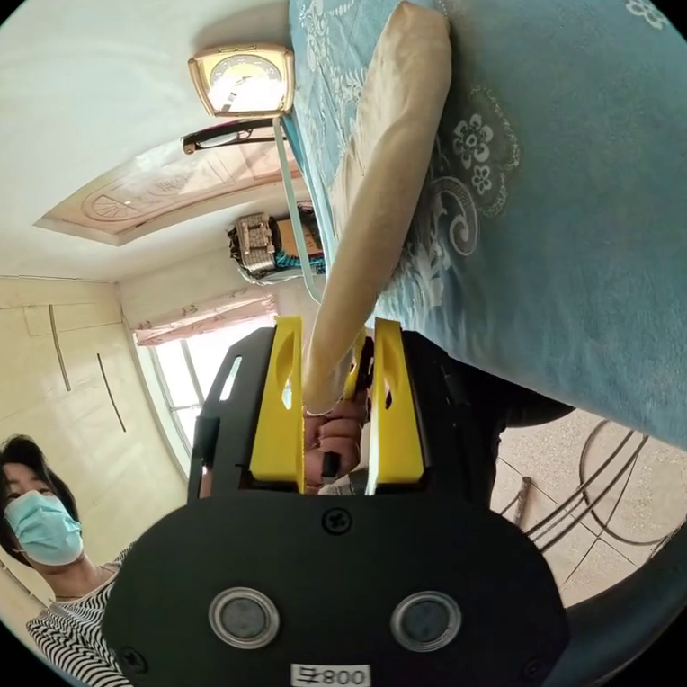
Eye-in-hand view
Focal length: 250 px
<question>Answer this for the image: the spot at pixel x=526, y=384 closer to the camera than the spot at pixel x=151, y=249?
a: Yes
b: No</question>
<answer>a</answer>
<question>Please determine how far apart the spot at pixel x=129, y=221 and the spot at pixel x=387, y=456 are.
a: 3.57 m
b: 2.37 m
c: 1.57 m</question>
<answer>b</answer>
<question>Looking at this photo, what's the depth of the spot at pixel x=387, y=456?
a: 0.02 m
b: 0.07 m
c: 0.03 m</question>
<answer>b</answer>
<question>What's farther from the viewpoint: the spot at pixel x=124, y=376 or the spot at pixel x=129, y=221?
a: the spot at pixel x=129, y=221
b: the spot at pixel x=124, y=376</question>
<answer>b</answer>
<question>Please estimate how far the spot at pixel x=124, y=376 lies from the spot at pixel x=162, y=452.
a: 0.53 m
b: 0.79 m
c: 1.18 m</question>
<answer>c</answer>
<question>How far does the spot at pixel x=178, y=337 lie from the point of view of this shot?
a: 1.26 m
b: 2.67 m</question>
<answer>b</answer>
